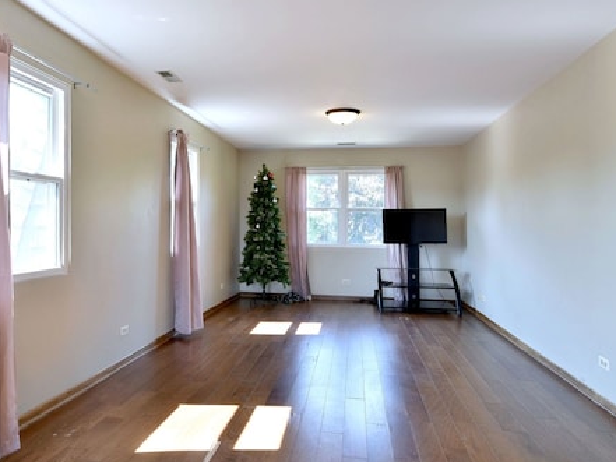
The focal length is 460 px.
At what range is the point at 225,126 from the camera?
590 cm

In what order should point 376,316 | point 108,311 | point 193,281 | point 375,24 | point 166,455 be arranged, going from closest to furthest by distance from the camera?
point 166,455, point 375,24, point 108,311, point 193,281, point 376,316

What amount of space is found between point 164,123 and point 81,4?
208 cm

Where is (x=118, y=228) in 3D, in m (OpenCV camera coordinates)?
(-1.60, -0.02, 3.73)

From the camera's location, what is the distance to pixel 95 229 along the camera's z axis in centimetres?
340

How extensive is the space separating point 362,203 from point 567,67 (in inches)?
164

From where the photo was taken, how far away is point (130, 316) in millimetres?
3976

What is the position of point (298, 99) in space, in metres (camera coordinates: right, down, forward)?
(-0.11, -1.34, 4.62)

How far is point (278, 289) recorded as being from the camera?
772 cm

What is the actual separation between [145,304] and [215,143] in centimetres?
293

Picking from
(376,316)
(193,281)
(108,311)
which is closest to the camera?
(108,311)

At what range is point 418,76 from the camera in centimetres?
396

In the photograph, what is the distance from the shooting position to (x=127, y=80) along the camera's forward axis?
3880 millimetres

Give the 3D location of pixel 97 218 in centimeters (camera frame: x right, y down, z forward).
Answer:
(-164, -10, 342)

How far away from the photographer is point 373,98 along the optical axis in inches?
182

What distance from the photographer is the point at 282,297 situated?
24.3 feet

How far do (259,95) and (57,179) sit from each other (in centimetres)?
218

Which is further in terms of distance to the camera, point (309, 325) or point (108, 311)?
point (309, 325)

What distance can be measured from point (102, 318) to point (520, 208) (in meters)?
4.15

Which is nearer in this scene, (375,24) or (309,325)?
(375,24)

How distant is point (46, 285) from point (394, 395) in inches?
99.0

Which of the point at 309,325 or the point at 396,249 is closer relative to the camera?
the point at 309,325

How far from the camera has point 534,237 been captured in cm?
452
